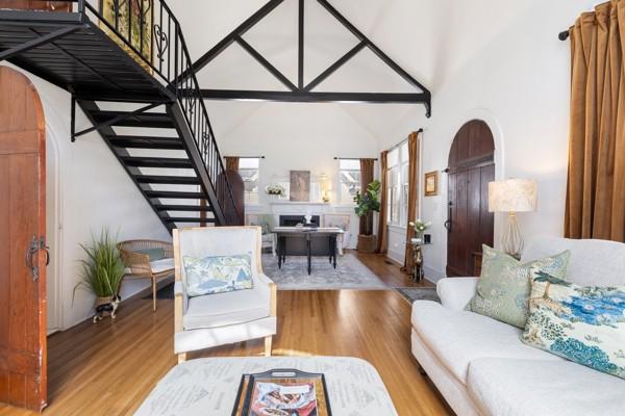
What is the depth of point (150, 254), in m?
3.55
